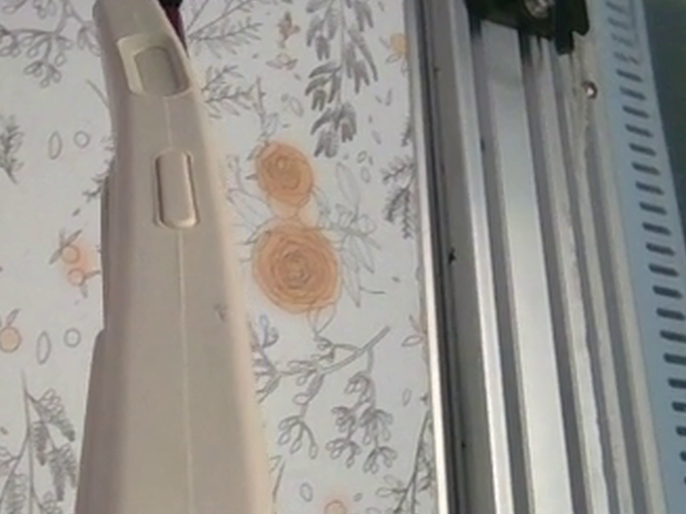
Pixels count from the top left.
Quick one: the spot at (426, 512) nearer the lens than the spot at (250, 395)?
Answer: No.
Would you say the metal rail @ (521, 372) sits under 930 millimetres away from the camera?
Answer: Yes.
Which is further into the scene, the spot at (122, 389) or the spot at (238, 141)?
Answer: The spot at (238, 141).
